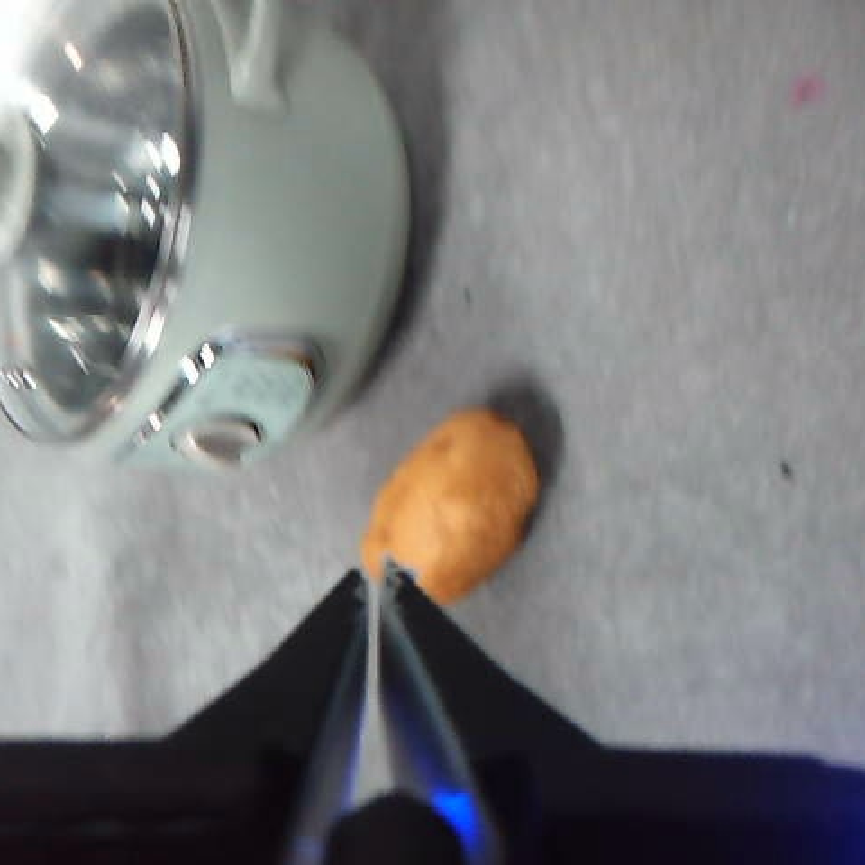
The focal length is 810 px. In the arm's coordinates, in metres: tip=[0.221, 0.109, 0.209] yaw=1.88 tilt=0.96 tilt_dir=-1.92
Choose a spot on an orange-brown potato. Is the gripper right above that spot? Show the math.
Orange-brown potato: pixel (451, 509)
Going straight down, the gripper lands at: (845, 578)
Gap right in the image: about -0.125 m
Gap up in the image: about 0.025 m
Image right, in the arm's axes = (cos(yaw), sin(yaw)) = (cos(1.88), sin(1.88)) = (-0.304, 0.953)
Image up, in the arm's axes = (-sin(yaw), cos(yaw)) = (-0.953, -0.304)
Move = gap right * image right + gap up * image up = -0.125 * (-0.304, 0.953) + 0.025 * (-0.953, -0.304) = (0.014, -0.127) m
New position = tip + move = (0.221, 0.109) + (0.014, -0.127) = (0.235, -0.018) m
Length of the move = sqrt(0.014^2 + (-0.127)^2) = 0.128 m
Lined up (within 0.02 m)? 0.128 >= 0.02, so no
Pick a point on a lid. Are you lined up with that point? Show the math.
Lid: pixel (27, 208)
Going straight down, the gripper lands at: (845, 578)
Gap right in the image: about -0.255 m
Gap up in the image: about 0.155 m
Image right, in the arm's axes = (cos(yaw), sin(yaw)) = (cos(1.88), sin(1.88)) = (-0.304, 0.953)
Image up, in the arm's axes = (-sin(yaw), cos(yaw)) = (-0.953, -0.304)
Move = gap right * image right + gap up * image up = -0.255 * (-0.304, 0.953) + 0.155 * (-0.953, -0.304) = (-0.070, -0.290) m
New position = tip + move = (0.221, 0.109) + (-0.070, -0.290) = (0.151, -0.181) m
Length of the move = sqrt((-0.070)^2 + (-0.290)^2) = 0.298 m
Lined up (within 0.02 m)? 0.298 >= 0.02, so no
